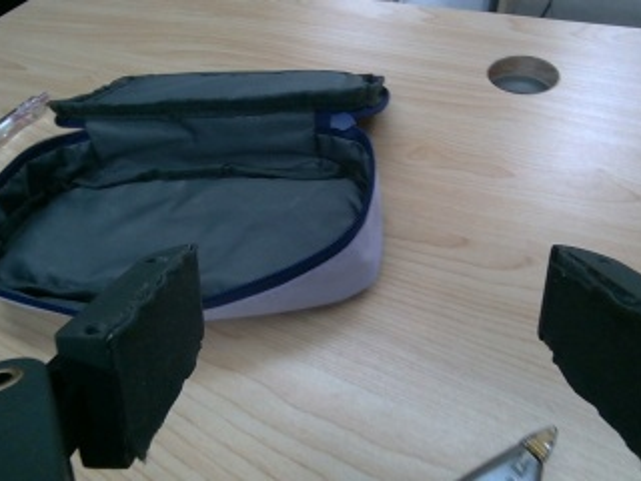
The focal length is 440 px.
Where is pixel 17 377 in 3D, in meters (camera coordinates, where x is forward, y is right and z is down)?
(0.062, -0.043, 0.019)

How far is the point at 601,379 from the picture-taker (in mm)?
76

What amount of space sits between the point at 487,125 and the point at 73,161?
0.268 m

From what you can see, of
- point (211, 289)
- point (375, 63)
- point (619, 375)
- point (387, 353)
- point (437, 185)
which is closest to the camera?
point (619, 375)

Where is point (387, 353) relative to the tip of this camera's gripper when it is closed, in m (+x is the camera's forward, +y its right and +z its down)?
(0.088, 0.018, 0.046)

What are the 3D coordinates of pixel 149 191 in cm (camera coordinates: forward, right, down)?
(27.5, -10.7, -3.1)

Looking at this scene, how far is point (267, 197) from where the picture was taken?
0.849 ft

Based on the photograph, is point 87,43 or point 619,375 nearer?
point 619,375

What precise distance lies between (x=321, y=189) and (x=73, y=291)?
144mm

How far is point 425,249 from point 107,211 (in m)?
0.191

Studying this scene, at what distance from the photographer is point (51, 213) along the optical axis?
270 mm

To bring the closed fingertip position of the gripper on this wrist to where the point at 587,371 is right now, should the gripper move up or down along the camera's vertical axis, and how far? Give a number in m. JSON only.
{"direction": "down", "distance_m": 0.018}

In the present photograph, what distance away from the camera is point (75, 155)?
0.916 feet

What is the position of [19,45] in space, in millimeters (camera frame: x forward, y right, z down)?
(445, -302, -196)

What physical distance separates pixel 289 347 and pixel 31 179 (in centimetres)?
18.8

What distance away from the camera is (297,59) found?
0.362m

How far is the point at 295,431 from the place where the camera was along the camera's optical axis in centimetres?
18.5

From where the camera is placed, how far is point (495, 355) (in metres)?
0.192

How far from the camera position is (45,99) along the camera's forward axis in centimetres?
36.3

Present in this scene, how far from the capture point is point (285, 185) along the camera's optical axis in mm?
263

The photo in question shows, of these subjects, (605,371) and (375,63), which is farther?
(375,63)

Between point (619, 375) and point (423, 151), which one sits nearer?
point (619, 375)

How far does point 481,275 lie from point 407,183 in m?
0.075

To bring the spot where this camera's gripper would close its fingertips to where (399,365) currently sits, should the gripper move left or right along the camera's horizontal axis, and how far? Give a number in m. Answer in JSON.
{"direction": "right", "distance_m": 0.023}

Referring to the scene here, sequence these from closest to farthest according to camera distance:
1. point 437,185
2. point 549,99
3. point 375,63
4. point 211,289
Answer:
1. point 211,289
2. point 437,185
3. point 549,99
4. point 375,63

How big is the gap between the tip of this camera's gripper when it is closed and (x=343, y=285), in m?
0.093

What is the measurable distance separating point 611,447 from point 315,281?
13.5 centimetres
